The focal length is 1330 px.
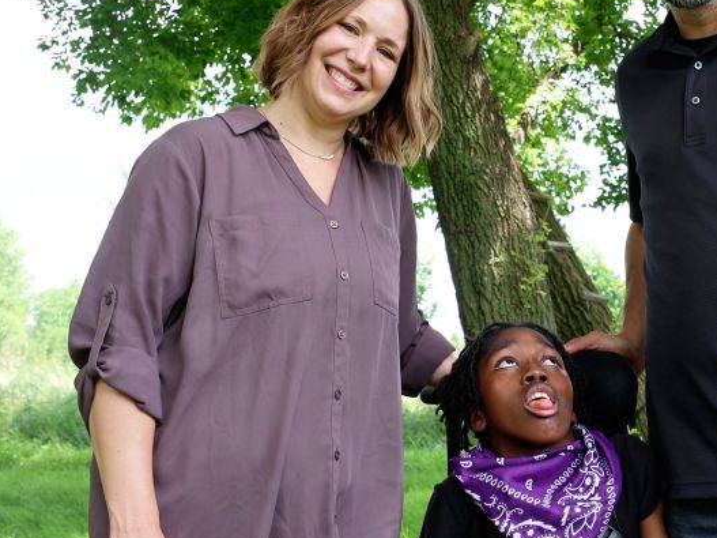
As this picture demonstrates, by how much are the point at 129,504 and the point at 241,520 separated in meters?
0.20

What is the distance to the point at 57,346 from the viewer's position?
2870 inches

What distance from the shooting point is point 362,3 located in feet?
8.68

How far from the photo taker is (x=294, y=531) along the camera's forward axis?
8.18 ft

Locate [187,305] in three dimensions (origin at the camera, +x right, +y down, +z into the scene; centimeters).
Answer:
(-31, 7, 251)

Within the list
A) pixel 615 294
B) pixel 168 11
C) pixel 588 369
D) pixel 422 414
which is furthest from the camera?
pixel 615 294

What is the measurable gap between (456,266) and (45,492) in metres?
6.27

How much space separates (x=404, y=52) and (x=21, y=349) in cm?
7258

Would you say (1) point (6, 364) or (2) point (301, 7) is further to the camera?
(1) point (6, 364)

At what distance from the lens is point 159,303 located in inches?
97.2

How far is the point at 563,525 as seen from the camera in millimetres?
2812

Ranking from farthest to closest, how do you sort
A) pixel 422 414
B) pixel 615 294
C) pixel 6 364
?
pixel 615 294 > pixel 6 364 > pixel 422 414

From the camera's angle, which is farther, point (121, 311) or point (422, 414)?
point (422, 414)

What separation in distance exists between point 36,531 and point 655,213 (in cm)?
812

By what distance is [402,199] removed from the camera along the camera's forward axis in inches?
113

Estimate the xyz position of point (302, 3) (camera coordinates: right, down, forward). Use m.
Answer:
(-0.11, -0.53, 2.70)

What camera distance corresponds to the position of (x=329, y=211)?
8.59 feet

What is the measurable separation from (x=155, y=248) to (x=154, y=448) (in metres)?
0.36

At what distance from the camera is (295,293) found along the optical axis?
2.50m

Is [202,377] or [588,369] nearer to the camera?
[202,377]

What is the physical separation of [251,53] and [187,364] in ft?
26.4

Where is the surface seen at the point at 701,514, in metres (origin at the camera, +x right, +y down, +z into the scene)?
(0.68, 0.49, 2.60)

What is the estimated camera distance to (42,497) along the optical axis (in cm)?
1199
